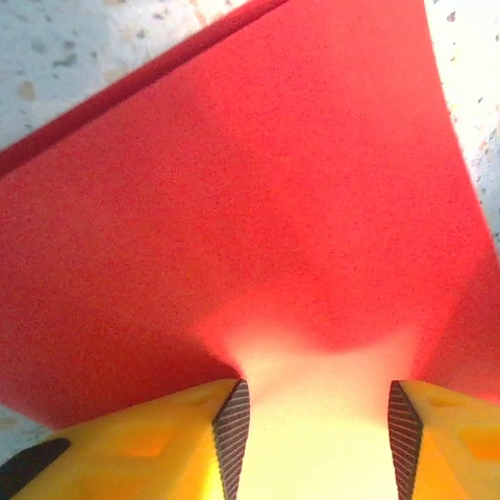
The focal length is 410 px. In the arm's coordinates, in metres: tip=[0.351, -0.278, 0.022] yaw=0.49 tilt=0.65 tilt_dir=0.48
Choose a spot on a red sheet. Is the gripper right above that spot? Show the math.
Red sheet: at (275, 179)
Going straight down, the gripper lands at: (299, 380)
Offset right in the image: about -0.003 m
Offset up in the image: about 0.050 m
Image right, in the arm's axes = (cos(yaw), sin(yaw)) = (cos(0.49), sin(0.49)) = (0.882, 0.471)
Image up, in the arm's axes = (-sin(yaw), cos(yaw)) = (-0.471, 0.882)
Move = offset right * image right + offset up * image up = -0.003 * (0.882, 0.471) + 0.050 * (-0.471, 0.882) = (-0.026, 0.043) m
New position = tip + move = (0.351, -0.278) + (-0.026, 0.043) = (0.325, -0.235) m
Distance to move = sqrt((-0.026)^2 + 0.043^2) = 0.050 m
Lined up (within 0.02 m)? 0.050 >= 0.02, so no
